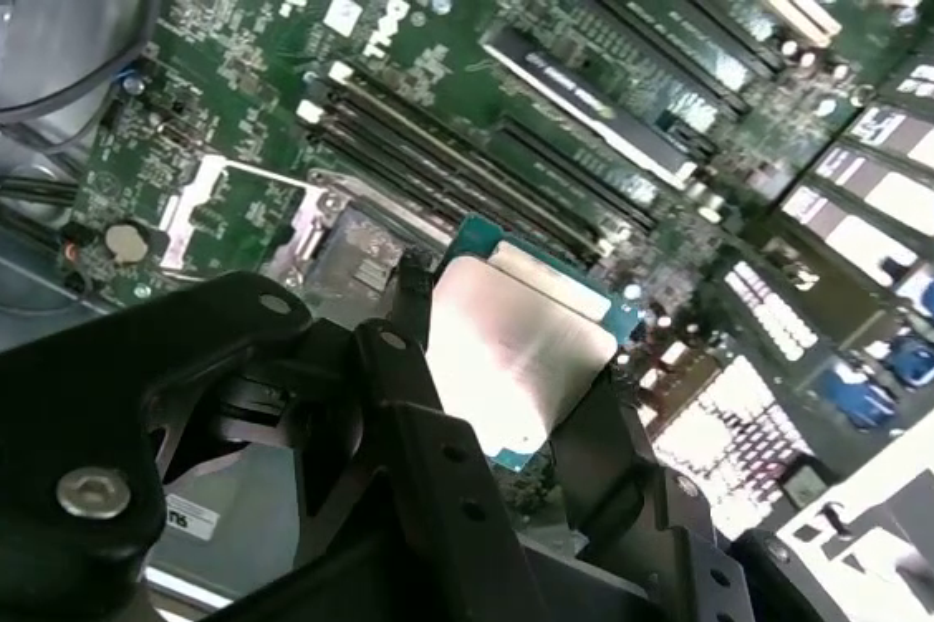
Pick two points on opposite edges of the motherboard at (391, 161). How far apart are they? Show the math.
Real size ≈ 33.9 cm
Endpoints: (91, 161), (813, 161)
Apparent size = 813 - 91 = 722 px
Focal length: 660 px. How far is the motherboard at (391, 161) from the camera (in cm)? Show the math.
Depth = focal length * real size / apparent size = 660 * 33.9 / 722 = 31.0 cm
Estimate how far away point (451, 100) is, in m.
0.291
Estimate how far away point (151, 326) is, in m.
0.088
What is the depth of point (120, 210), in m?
0.321
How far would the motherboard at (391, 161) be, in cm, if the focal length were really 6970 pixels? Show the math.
Depth = focal length * real size / apparent size = 6970 * 33.9 / 722 = 327.3 cm
